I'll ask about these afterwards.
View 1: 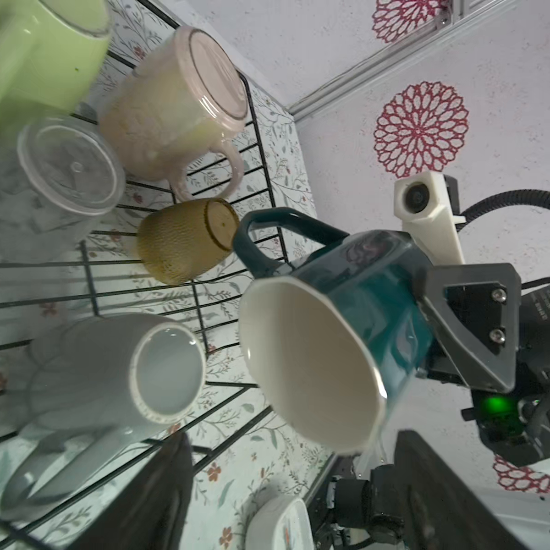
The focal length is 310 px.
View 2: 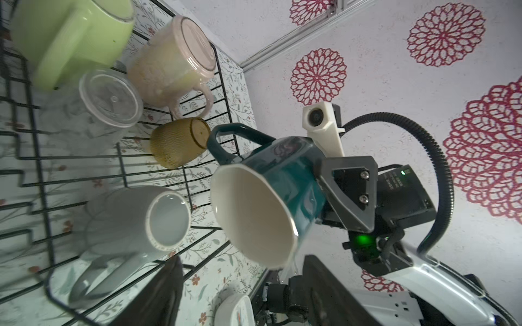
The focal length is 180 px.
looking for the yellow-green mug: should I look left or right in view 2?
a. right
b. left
b.
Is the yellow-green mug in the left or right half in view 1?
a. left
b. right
a.
